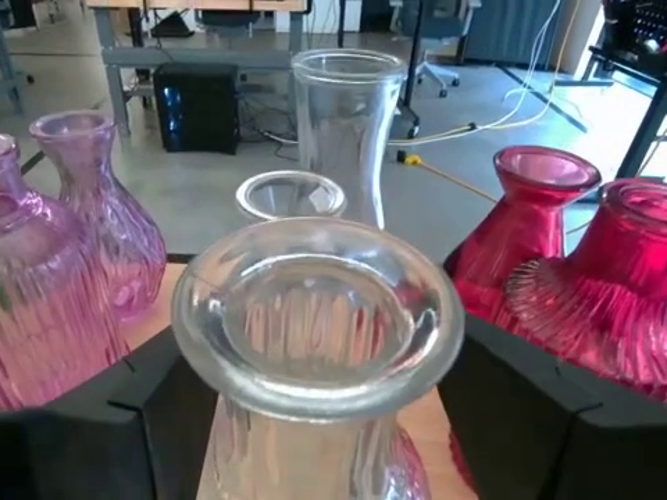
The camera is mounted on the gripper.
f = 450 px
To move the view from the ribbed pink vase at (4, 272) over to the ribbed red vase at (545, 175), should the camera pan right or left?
right
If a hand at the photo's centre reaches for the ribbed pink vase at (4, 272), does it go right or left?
left
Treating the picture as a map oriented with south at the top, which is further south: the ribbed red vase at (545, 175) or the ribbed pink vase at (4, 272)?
the ribbed red vase
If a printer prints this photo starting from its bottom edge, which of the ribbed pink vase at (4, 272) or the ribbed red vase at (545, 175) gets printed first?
the ribbed pink vase
